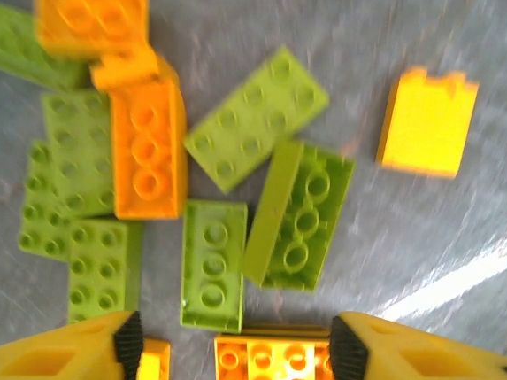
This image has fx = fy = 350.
- If things can only be pushed leftward in the camera's view, which of the long green brick at pixel (280, 97) or the orange lego at pixel (429, 109) should be pushed to widen the gap between them?
- the long green brick
- From the wrist camera's view, which side of the orange lego at pixel (429, 109) faces away from the gripper: left or right?
- right
